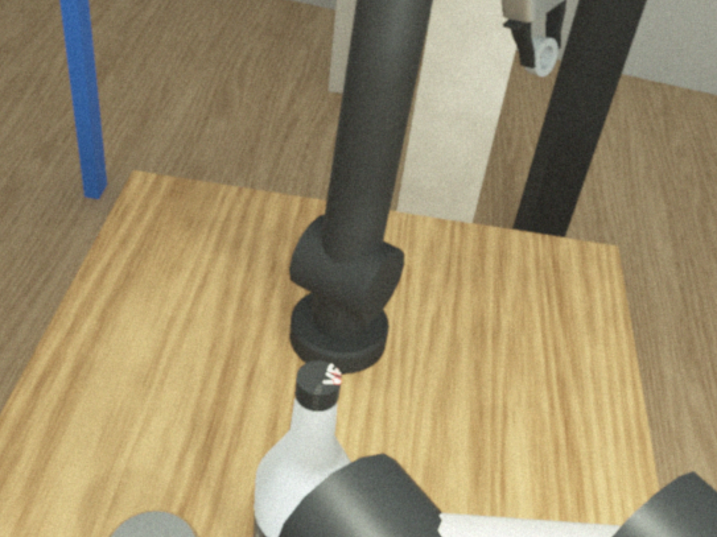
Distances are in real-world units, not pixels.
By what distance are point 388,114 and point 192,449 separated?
0.388 metres

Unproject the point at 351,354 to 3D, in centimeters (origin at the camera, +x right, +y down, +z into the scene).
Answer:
(-0.7, 9.4, 96.0)

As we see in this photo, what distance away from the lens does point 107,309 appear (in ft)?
3.336

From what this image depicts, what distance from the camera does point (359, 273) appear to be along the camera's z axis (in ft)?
2.935

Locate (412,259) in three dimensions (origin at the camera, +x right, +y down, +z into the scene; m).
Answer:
(0.070, -0.012, 1.144)

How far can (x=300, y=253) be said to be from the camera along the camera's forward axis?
36.21 inches

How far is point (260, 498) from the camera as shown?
0.636 meters

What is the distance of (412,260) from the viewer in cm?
114.2

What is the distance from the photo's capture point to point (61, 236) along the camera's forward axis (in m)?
2.005

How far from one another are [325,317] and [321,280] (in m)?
0.059

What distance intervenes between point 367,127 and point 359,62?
6.0 cm

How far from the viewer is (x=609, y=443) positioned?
949 mm

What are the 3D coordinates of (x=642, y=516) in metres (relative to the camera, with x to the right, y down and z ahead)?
(0.143, 0.125, 0.444)

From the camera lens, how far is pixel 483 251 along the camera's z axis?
1172 mm

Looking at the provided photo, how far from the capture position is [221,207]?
3.874 feet
